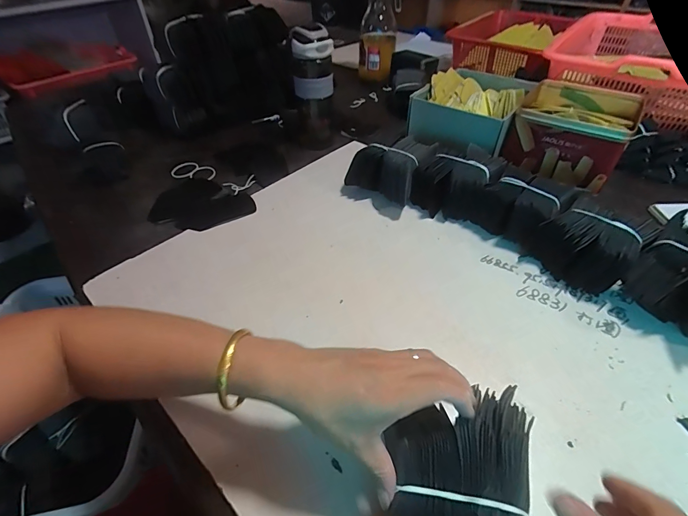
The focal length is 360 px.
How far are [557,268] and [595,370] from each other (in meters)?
0.140

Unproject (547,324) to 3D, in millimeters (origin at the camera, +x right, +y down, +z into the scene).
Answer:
(251, 82, 439)

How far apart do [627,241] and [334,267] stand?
37.2cm

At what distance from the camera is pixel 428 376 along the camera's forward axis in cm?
27.0

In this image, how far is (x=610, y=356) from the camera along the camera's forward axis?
40.6 centimetres

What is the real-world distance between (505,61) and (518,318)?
781 mm

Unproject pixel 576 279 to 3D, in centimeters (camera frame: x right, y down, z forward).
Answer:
(30.8, 2.9, 47.1)

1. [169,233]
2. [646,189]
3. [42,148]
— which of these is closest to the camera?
[169,233]

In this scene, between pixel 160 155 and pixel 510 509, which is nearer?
pixel 510 509

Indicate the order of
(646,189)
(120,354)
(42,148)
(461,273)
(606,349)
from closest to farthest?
1. (120,354)
2. (606,349)
3. (461,273)
4. (646,189)
5. (42,148)

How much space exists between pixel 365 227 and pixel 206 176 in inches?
13.70

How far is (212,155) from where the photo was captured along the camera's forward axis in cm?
77.9

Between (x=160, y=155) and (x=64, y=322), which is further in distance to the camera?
(x=160, y=155)

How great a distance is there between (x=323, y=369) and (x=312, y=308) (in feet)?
0.661

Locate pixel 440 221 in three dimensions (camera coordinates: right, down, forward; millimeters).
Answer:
(159, -60, 585)

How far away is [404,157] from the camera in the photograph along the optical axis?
585 mm

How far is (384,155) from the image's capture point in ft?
1.924

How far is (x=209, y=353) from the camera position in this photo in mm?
277

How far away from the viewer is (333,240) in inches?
21.91

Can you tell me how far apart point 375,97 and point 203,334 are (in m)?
0.876

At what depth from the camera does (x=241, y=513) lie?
309 millimetres

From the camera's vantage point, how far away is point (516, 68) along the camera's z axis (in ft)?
3.010

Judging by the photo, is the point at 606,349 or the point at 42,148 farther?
the point at 42,148
